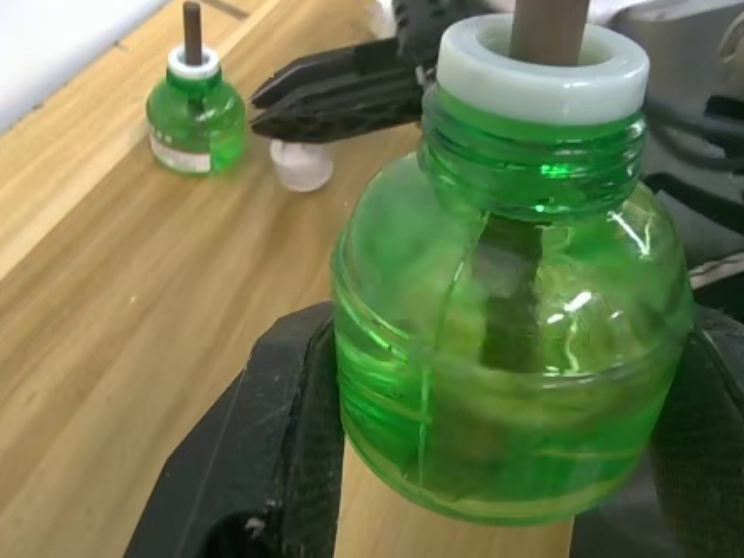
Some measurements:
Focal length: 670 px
[INFO] the bottle at pixel [514, 298] vs the small white cap at pixel [303, 165] closest: The bottle.
[INFO] the small white cap at pixel [303, 165] width (real): 0.027 m.
